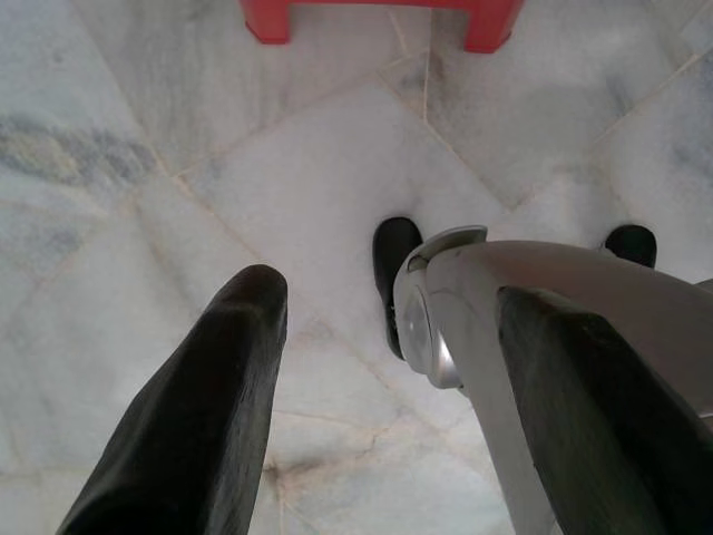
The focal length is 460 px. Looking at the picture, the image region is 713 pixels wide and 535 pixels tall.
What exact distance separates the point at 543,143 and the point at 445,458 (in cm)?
46.7

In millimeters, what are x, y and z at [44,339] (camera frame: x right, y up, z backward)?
(-461, -106, -660)

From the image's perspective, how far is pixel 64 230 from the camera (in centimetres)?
63.6

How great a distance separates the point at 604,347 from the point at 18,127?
77.5 centimetres

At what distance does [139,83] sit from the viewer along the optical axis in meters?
0.606

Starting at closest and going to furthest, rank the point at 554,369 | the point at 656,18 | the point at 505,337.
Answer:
the point at 554,369 < the point at 505,337 < the point at 656,18

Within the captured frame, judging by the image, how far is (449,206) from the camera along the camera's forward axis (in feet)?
2.028

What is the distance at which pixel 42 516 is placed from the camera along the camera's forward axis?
27.50 inches

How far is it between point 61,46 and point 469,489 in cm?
84.4

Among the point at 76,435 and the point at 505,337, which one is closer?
the point at 505,337

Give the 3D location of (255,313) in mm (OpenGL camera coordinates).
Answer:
(-17, -8, -77)

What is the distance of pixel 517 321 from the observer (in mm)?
92

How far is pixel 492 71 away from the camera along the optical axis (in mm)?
596

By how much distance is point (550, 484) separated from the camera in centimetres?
7.9

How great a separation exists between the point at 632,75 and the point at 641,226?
0.201 meters

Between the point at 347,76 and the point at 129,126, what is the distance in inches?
11.91

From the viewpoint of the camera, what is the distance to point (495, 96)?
60.0 centimetres

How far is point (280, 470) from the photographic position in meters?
0.672

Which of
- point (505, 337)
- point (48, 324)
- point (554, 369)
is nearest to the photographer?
point (554, 369)

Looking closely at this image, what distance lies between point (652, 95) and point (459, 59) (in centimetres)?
26.1

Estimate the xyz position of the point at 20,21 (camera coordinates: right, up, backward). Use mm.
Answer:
(-450, 327, -602)

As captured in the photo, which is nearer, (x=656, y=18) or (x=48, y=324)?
(x=656, y=18)

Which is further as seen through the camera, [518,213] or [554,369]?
[518,213]
